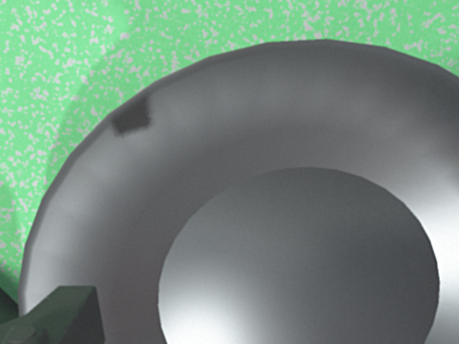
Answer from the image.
| in-hand camera vertical offset from the gripper axis to pixel 220,125 | up 3 centimetres |
| in-plane offset from the gripper axis to pixel 399,3 | right 4 centimetres, up 7 centimetres |
| pixel 220,125 left or right of hand | left |
| forward fingertip travel left to the plate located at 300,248 | 6 centimetres |
| TCP to pixel 220,125 along tool axis | 5 centimetres |
